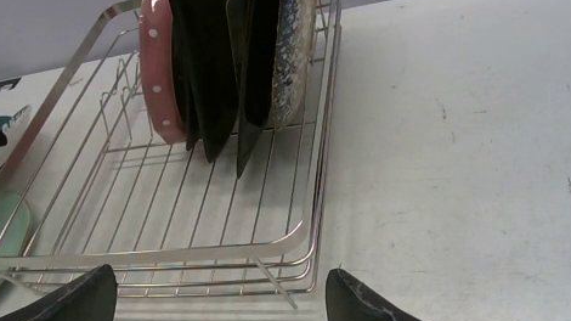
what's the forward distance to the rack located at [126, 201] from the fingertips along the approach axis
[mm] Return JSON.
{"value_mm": 280}
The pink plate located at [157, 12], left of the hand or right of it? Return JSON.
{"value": "left"}
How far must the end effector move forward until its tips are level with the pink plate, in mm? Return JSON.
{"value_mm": 315}
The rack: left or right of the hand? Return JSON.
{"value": "left"}
